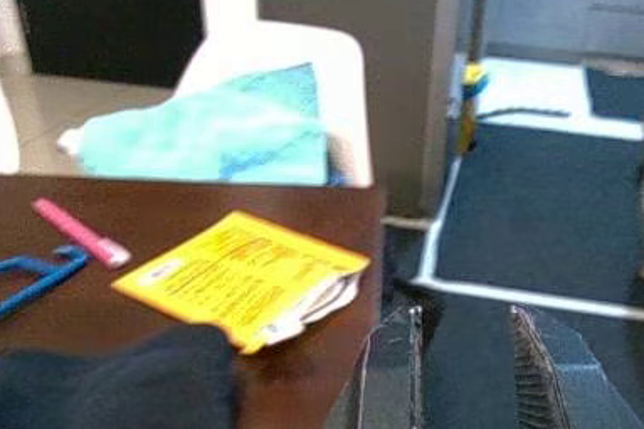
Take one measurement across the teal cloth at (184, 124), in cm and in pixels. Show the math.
Actual size ≈ 28.0 cm
Edges: (84, 124), (320, 124)
Size in the image = 320 − 84 = 236 px
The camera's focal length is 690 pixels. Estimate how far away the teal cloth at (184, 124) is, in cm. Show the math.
Distance from the camera = focal length × actual size ÷ size in the image = 690 × 28.0 ÷ 236 = 81.9 cm
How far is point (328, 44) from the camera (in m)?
0.958
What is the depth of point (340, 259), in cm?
49.3
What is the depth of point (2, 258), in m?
0.495
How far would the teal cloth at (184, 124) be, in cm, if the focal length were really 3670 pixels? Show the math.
Distance from the camera = focal length × actual size ÷ size in the image = 3670 × 28.0 ÷ 236 = 435.4 cm
